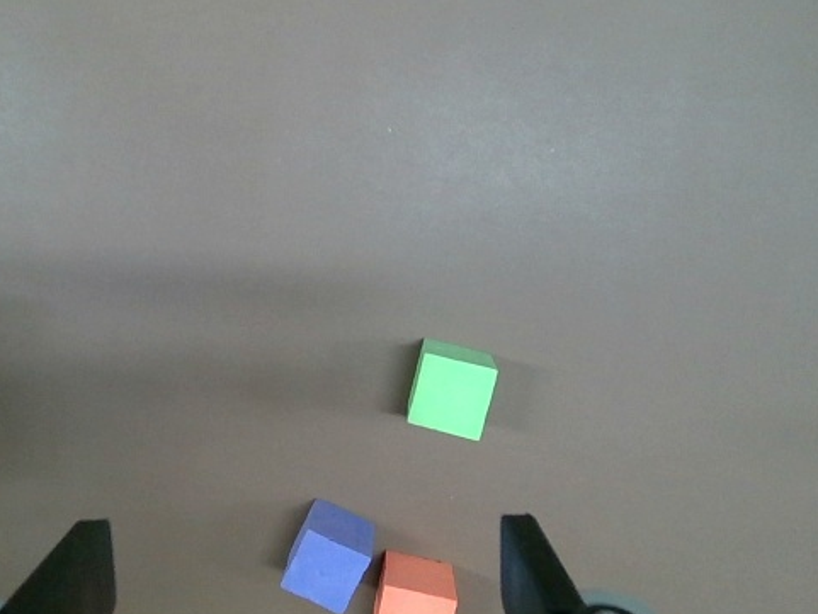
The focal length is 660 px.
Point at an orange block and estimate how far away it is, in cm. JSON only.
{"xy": [419, 601], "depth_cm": 54.7}
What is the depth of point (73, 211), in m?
0.574
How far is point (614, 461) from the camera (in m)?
0.580
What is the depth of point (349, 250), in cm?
56.7
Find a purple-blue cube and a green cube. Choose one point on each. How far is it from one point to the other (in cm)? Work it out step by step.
Purple-blue cube: pixel (335, 541), depth ≈ 54.3 cm
Green cube: pixel (456, 376), depth ≈ 52.0 cm
Difference across the image ≈ 17.0 cm
Depth difference = 54.3 - 52.0 = 2.3 cm
Distance = √(difference across the image² + depth difference²) = √(17.0² + 2.3²) = 17.2 cm
